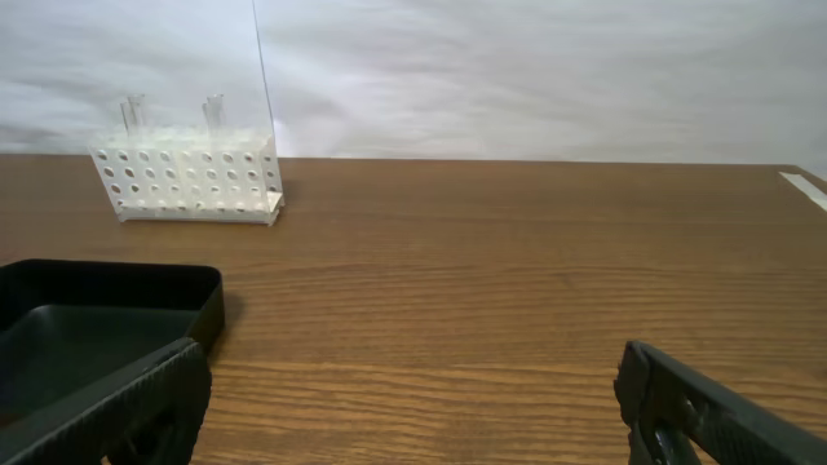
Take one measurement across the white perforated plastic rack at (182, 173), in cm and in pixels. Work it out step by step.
Actual size ≈ 18.9 cm
Opposite edges: (92, 156), (276, 161)
Apparent size = √((276 - 92)² + (161 - 156)²) = 184 px
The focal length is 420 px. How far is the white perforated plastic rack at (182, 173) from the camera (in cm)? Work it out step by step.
Distance from the camera = focal length · actual size / apparent size = 420 · 18.9 / 184 = 43.1 cm
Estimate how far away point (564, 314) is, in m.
0.348
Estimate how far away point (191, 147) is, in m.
0.429
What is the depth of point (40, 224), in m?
0.461
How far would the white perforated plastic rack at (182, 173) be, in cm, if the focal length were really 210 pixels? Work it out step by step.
Distance from the camera = focal length · actual size / apparent size = 210 · 18.9 / 184 = 21.6 cm
